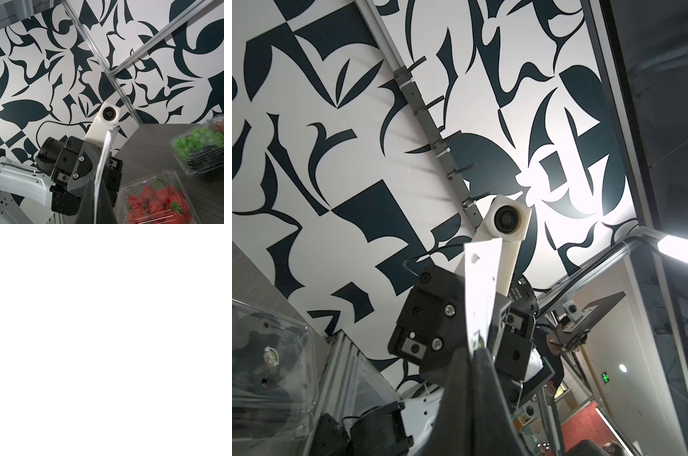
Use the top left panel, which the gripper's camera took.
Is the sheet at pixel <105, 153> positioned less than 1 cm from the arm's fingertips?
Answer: no
